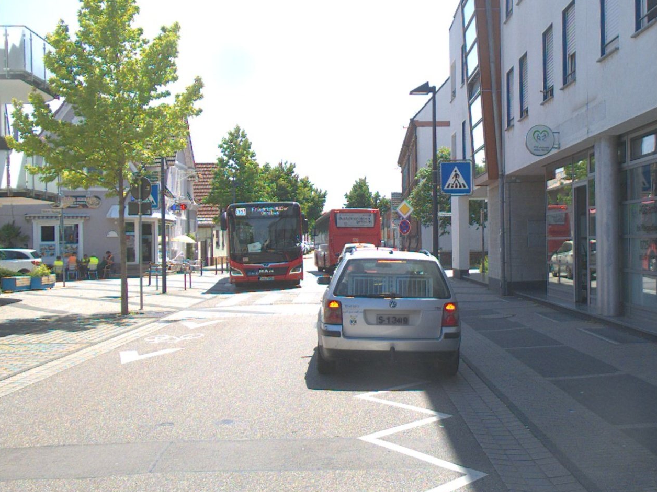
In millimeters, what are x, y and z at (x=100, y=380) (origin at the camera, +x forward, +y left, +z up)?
(10397, 2729, -1543)

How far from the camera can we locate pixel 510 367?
1037cm

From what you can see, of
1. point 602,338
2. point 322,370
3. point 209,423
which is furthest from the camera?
point 602,338

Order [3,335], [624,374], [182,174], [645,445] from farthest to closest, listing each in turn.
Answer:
[182,174], [3,335], [624,374], [645,445]

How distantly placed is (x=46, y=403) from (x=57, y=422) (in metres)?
1.15

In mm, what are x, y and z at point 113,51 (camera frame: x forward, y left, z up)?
(19803, 4904, 4249)

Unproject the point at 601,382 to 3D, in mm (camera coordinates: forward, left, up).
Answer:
(9012, -2969, -1420)

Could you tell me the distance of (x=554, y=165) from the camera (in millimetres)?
20559

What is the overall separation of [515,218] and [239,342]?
11.7 meters

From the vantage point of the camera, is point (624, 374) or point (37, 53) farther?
point (37, 53)

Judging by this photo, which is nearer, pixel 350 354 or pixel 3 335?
pixel 350 354

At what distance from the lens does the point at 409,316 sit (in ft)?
31.0

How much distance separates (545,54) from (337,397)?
1204cm

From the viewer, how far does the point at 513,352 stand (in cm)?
1171

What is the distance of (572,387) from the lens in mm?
8755

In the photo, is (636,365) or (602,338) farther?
(602,338)

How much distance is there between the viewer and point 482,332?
14446mm

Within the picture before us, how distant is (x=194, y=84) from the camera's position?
2001cm

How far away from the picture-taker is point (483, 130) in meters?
23.3

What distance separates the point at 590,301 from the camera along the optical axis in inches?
652

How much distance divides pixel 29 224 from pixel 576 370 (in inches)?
1495

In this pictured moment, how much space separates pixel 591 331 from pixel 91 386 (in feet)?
25.0

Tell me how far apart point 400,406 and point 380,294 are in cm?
162
